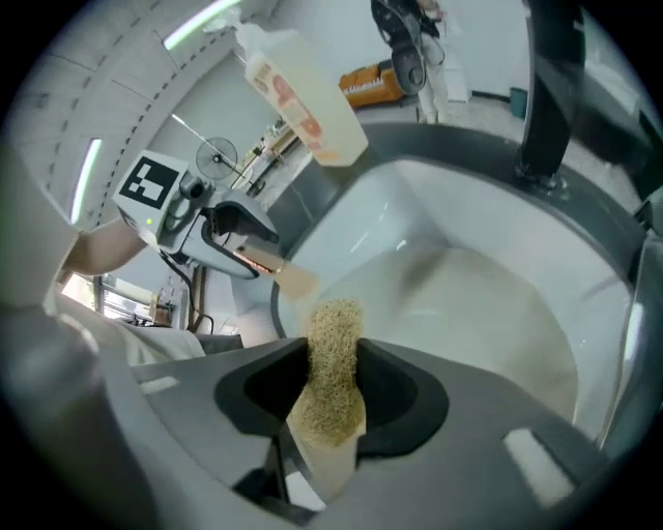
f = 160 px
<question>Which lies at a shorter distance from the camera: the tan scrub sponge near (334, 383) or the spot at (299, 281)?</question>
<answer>The tan scrub sponge near (334, 383)</answer>
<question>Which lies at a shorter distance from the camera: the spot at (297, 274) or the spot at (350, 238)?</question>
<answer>The spot at (297, 274)</answer>
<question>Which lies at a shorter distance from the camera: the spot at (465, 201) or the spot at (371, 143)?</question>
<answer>The spot at (465, 201)</answer>
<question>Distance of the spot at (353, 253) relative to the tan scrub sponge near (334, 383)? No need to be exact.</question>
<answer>19 centimeters</answer>
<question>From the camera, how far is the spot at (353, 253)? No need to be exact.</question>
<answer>25 centimeters</answer>
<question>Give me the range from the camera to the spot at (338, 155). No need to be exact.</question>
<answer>25 centimeters</answer>
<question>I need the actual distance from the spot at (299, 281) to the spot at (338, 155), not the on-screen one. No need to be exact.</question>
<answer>22 centimeters</answer>
